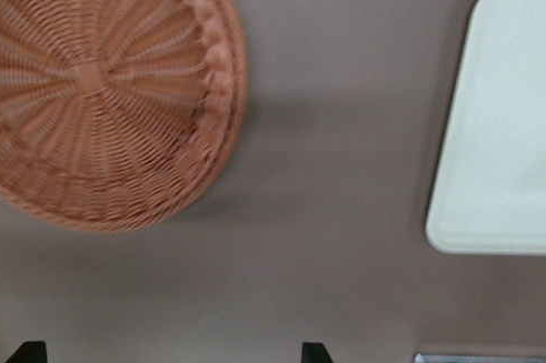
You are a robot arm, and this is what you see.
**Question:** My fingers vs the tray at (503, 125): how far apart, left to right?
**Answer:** 29.7 cm right, roughly.

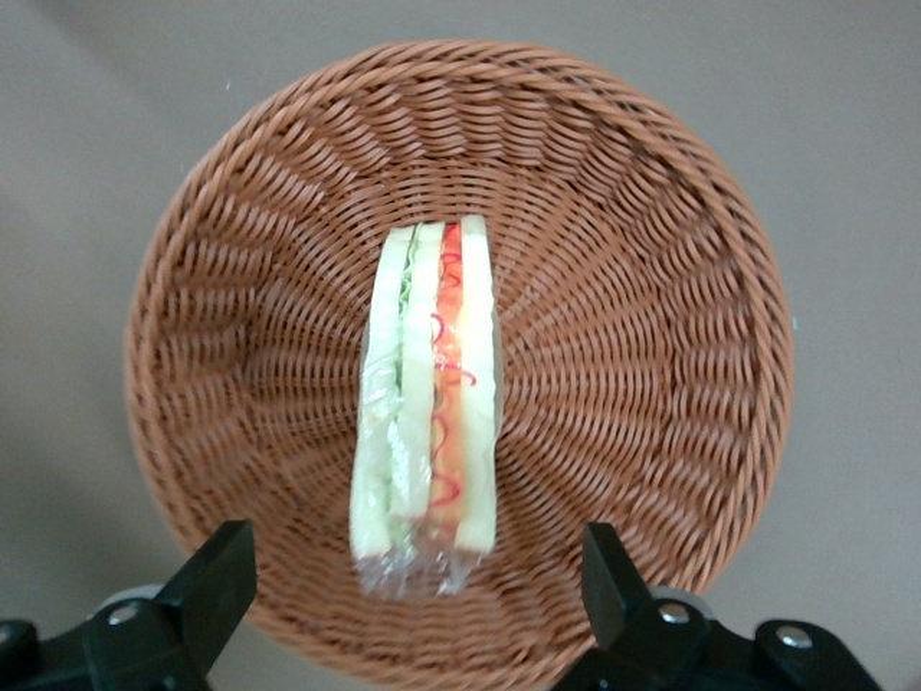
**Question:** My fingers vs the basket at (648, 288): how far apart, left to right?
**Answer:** 10.6 cm right, roughly.

